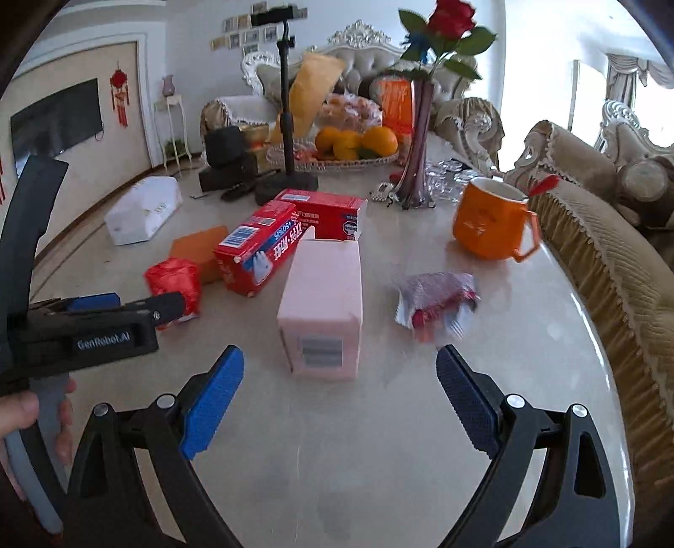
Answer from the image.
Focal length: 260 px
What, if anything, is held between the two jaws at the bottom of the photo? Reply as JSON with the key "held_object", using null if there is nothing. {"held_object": null}
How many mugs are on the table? Just one
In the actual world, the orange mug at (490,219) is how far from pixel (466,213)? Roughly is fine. 0.03 meters
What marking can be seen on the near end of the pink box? It has a barcode printed on a pale label.
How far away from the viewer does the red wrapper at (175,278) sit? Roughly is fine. 0.19 meters
